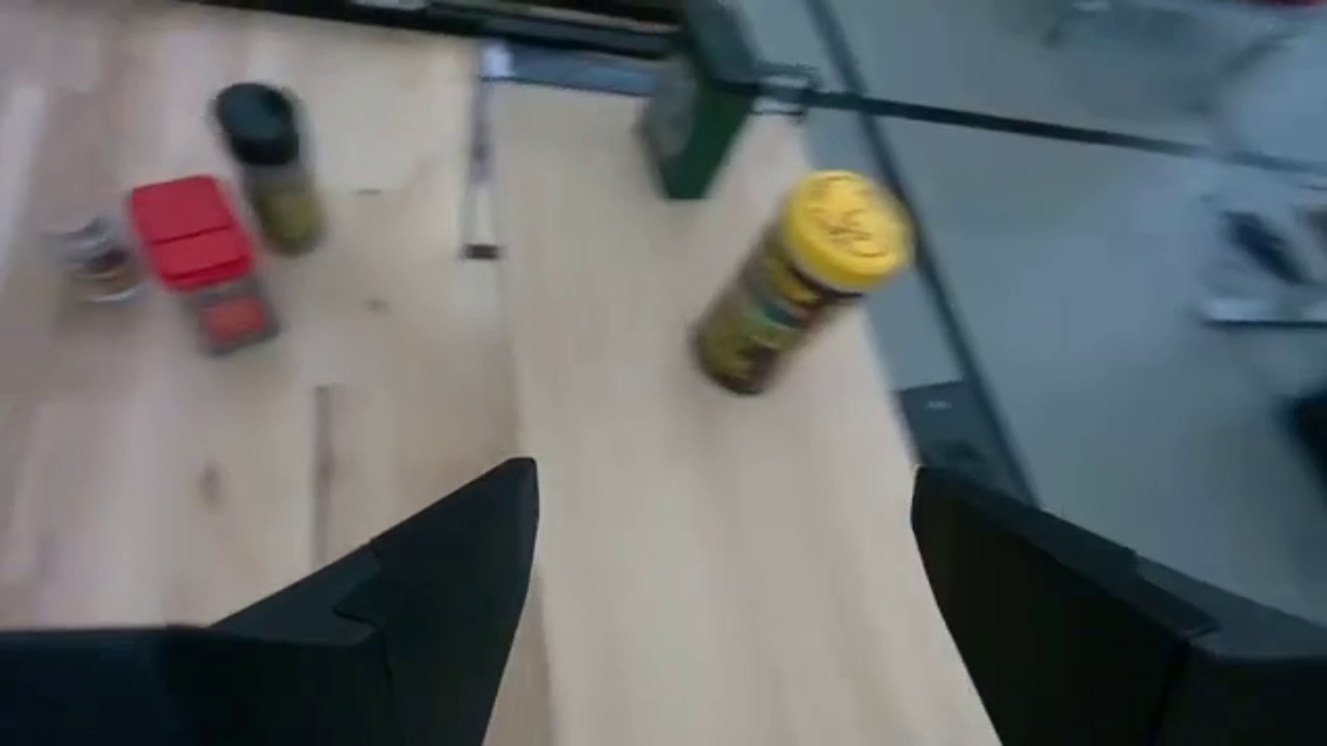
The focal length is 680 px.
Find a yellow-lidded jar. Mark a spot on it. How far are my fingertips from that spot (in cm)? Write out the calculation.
Where the fingertips would meet: pixel (731, 493), depth ~ 10.9 cm
Yellow-lidded jar: pixel (836, 241), depth ~ 23.9 cm
Ahead = object depth - fingertip depth = 23.9 - 10.9 = 13.0 cm
Right of the fingertips ~ 5.0 cm
Down from the fingertips ~ -6.7 cm
Distance = sqrt(ahead**2 + right**2 + down**2) = sqrt(13.0**2 + 5.0**2 + (-6.7)**2) = 15.5 cm
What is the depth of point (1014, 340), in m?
1.695
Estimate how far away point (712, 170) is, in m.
0.353
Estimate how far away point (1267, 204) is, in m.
2.460
